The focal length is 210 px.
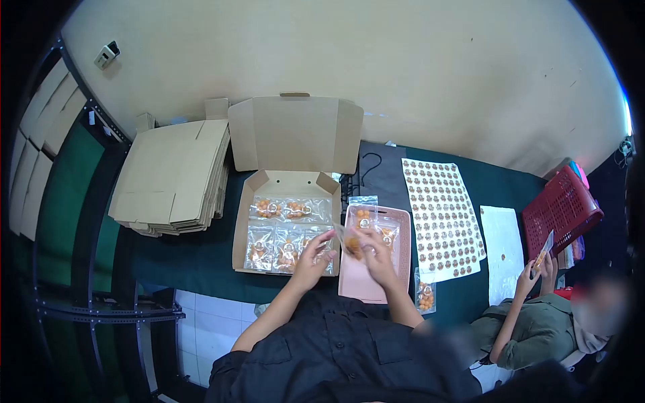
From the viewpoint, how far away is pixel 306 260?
1.369ft

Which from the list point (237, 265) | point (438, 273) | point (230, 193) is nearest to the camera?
point (237, 265)

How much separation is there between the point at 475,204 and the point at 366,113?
66.1 cm

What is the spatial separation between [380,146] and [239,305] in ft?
4.412

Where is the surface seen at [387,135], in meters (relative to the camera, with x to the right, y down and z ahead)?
(0.262, -0.293, 0.816)

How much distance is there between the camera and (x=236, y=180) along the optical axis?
789 mm

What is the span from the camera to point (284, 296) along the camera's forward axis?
40.2 centimetres

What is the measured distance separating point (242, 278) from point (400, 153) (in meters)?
0.788

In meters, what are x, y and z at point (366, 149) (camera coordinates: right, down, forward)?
(0.169, -0.232, 0.827)

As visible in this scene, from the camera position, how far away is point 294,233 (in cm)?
69.3

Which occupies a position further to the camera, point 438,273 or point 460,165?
point 460,165

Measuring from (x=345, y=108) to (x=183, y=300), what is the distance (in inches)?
65.55

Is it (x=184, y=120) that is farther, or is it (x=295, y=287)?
(x=184, y=120)

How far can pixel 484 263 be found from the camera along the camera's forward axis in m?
0.669

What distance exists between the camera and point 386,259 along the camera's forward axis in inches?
15.88

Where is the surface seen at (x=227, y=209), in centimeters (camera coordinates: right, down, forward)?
(-37.5, 1.9, 72.3)

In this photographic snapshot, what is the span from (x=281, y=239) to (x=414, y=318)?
1.545 ft

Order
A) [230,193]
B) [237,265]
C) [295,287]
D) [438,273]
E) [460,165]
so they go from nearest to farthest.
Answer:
1. [295,287]
2. [237,265]
3. [438,273]
4. [230,193]
5. [460,165]

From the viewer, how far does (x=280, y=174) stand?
0.800 metres

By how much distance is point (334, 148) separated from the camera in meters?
0.744

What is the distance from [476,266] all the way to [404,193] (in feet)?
1.502

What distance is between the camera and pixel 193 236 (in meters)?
0.619

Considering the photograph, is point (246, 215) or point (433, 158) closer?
point (246, 215)
